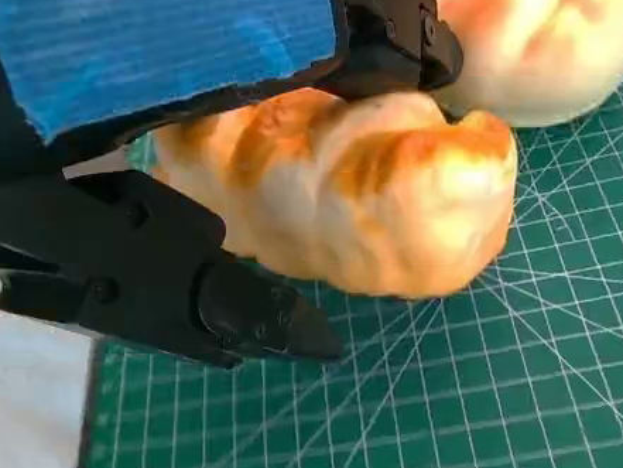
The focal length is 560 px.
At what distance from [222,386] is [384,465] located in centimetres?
5.6

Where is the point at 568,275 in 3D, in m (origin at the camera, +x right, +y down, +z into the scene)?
(0.077, 0.012, 0.161)

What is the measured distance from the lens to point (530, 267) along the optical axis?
0.165 meters

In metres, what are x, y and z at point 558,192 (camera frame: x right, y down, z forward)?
(0.080, -0.013, 0.175)

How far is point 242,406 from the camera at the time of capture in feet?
0.557

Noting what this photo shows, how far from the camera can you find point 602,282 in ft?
0.516

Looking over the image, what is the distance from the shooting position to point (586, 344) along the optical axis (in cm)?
15.0

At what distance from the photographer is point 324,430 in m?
0.159

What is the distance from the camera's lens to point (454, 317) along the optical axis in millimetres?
165

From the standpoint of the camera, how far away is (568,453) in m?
0.139

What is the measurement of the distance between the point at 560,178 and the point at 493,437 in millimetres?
86

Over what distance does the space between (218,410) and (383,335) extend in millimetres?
55

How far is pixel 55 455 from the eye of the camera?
17.9 centimetres

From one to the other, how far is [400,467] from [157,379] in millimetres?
82

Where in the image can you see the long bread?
(351, 191)
